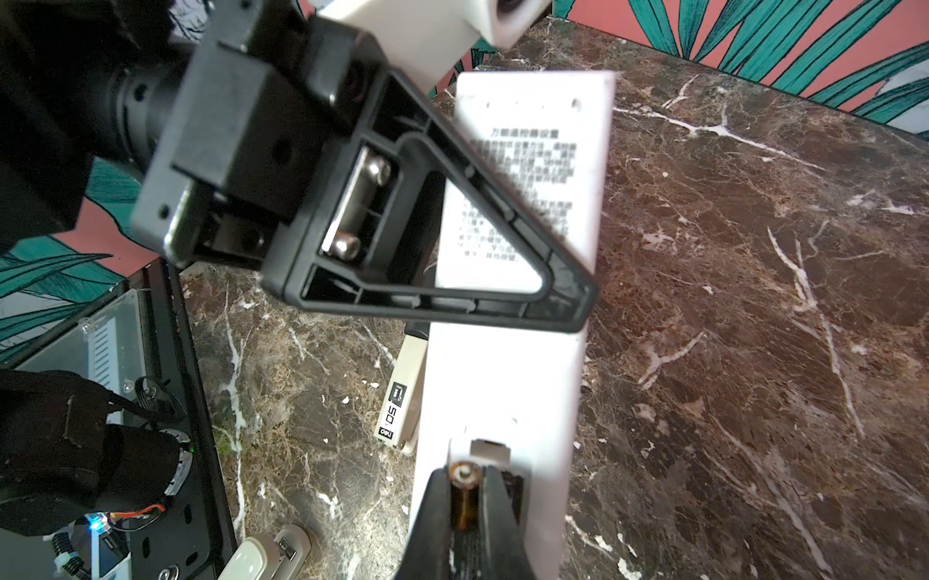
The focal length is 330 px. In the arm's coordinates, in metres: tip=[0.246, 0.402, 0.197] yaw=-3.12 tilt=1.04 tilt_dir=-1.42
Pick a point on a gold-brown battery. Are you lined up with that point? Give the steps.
Gold-brown battery: at (463, 497)
Going straight down, the gripper lands at: (508, 504)
Offset right in the picture ≈ 0.005 m (measured parallel to the ground, though from here the point appears left of the landing spot)
Offset up in the picture ≈ -0.003 m
Picture right, in the arm's axes = (cos(yaw), sin(yaw)) = (cos(-3.12), sin(-3.12)) = (-1.000, -0.022)
Picture up, in the arm's axes = (-sin(yaw), cos(yaw)) = (0.022, -1.000)
Move = offset right × picture right + offset up × picture up = 0.005 × (-1.000, -0.022) + (-0.003) × (0.022, -1.000) = (-0.005, 0.003) m
New position = tip + move = (0.246, 0.402) + (-0.005, 0.003) = (0.241, 0.405) m
Distance to move = √((-0.005)² + 0.003²) = 0.006 m
Lined up (within 0.02 m)? 0.006 < 0.02, so yes
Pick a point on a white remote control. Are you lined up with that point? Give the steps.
White remote control: at (522, 191)
Going straight down, the gripper lands at: (508, 504)
Offset right in the picture ≈ 0.028 m
Offset up in the picture ≈ 0.069 m
Picture right, in the arm's axes = (cos(yaw), sin(yaw)) = (cos(-3.12), sin(-3.12)) = (-1.000, -0.022)
Picture up, in the arm's axes = (-sin(yaw), cos(yaw)) = (0.022, -1.000)
Move = offset right × picture right + offset up × picture up = 0.028 × (-1.000, -0.022) + 0.069 × (0.022, -1.000) = (-0.026, -0.070) m
New position = tip + move = (0.246, 0.402) + (-0.026, -0.070) = (0.220, 0.332) m
Distance to move = √((-0.026)² + (-0.070)²) = 0.075 m
Lined up (within 0.02 m)? 0.075 ≥ 0.02, so no
